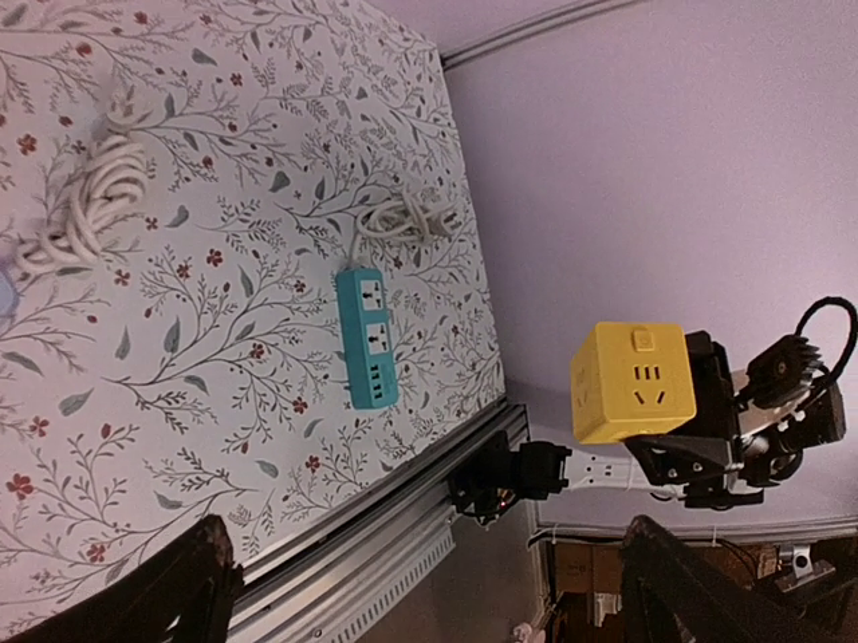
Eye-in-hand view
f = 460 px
### the teal power strip at (365, 318), width
It measures about 5.3 cm.

### wondering how long the teal power strip at (365, 318) is
15.4 cm, roughly.

### The teal power strip at (365, 318) and the yellow cube adapter at (633, 385): which one is nearer to the camera?
Going with the yellow cube adapter.

